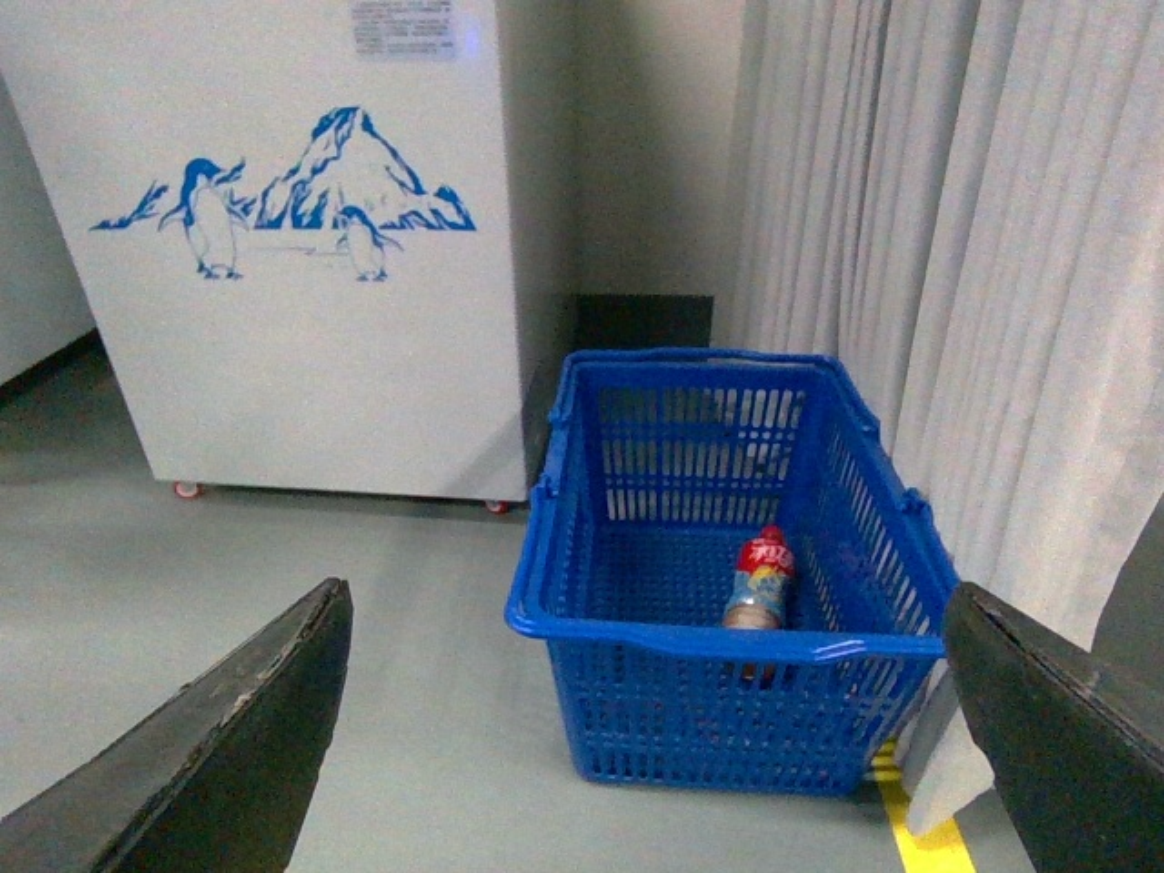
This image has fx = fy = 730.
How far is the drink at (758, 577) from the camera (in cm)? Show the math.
True span ≈ 5.5 cm
Endpoints: (736, 574), (788, 583)
Apparent span = √((788 - 736)² + (583 - 574)²) = 53 px
Distance = focal length × true span / apparent span = 730 × 5.5 / 53 = 75.8 cm
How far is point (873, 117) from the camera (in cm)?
65.7
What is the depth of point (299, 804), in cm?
8.6
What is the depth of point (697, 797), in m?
0.681
